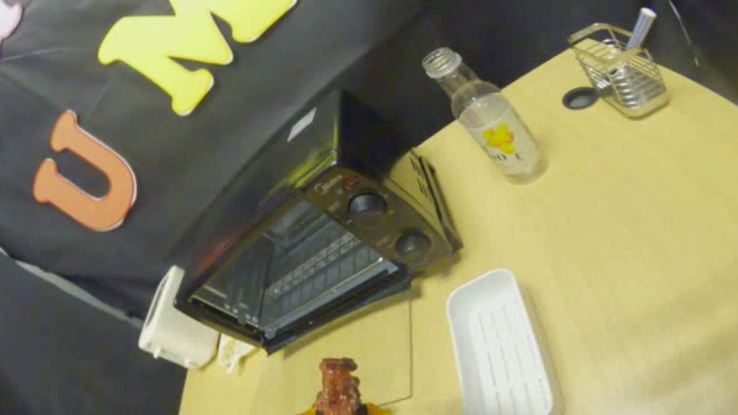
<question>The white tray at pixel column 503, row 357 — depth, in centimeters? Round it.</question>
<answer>Roughly 29 cm from the viewpoint.</answer>
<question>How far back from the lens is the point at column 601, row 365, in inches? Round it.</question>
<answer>9 in.</answer>
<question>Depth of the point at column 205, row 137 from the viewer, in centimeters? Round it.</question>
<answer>Close to 69 cm.</answer>
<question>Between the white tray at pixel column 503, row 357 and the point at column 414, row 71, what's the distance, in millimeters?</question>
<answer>My estimate is 555 mm.</answer>
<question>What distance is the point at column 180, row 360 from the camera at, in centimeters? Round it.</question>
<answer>About 65 cm.</answer>
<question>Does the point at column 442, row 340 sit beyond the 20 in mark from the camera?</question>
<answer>no</answer>
